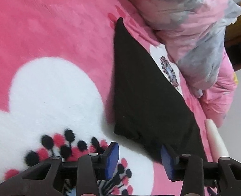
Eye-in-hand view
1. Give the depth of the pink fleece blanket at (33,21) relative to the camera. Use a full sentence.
The estimated depth of the pink fleece blanket at (33,21) from the camera is 141mm.
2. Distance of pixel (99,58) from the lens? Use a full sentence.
Seen from the camera, pixel (99,58) lies at a depth of 221mm.
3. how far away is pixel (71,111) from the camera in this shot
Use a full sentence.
Seen from the camera, pixel (71,111) lies at a depth of 148mm.
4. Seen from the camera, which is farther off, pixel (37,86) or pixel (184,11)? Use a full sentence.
In terms of distance to the camera, between pixel (37,86) and pixel (184,11) the larger belongs to pixel (184,11).
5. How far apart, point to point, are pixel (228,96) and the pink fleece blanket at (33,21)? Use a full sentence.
The estimated distance from the pink fleece blanket at (33,21) to pixel (228,96) is 1049mm.
